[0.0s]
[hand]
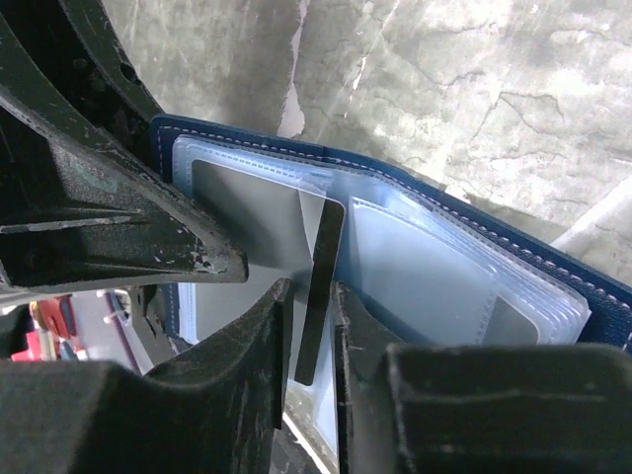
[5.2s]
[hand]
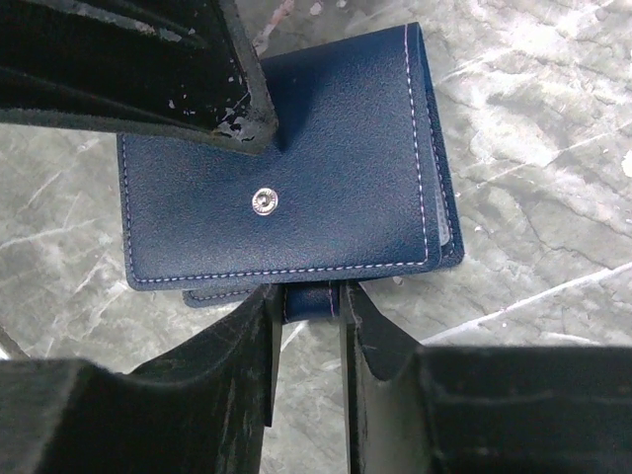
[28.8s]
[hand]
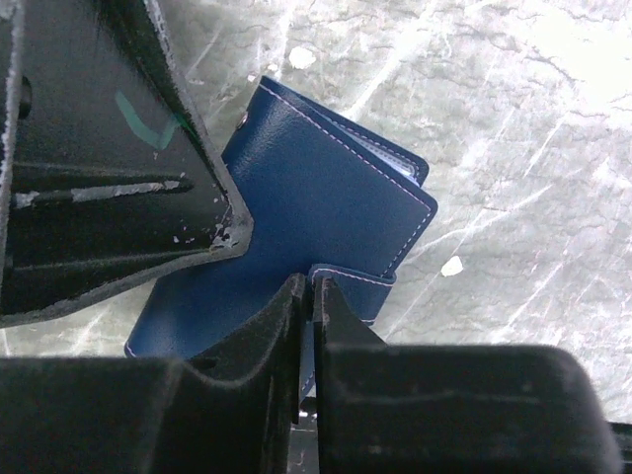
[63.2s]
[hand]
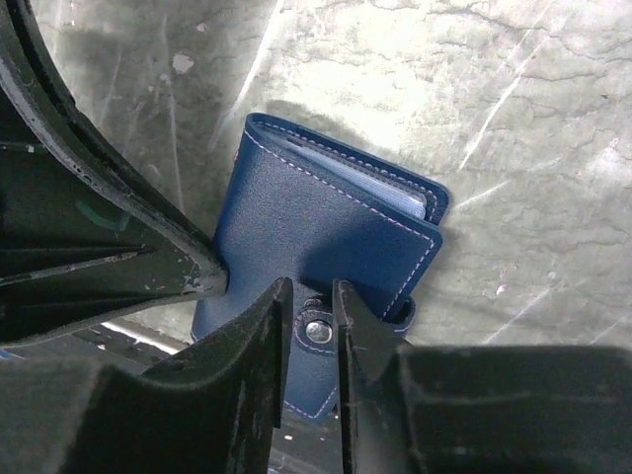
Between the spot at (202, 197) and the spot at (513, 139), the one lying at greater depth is the spot at (202, 197).
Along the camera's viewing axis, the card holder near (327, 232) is 144 mm out.
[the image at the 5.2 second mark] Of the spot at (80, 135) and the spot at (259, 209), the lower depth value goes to the spot at (259, 209).
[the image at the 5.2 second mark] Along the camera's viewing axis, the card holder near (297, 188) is 131 mm out.
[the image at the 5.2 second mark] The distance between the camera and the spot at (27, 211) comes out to 188 mm.
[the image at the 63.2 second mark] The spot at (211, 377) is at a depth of 62 mm.
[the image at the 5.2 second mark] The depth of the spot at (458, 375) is 32 mm.
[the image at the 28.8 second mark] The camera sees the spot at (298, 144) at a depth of 140 mm.
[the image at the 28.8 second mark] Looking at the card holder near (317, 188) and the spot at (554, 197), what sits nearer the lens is the card holder near (317, 188).
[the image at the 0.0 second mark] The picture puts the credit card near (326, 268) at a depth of 137 mm.
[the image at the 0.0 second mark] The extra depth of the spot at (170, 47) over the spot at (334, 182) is 129 mm.
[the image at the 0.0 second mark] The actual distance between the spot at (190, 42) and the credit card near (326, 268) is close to 164 mm.
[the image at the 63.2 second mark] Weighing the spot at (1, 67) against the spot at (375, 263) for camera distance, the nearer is the spot at (1, 67).
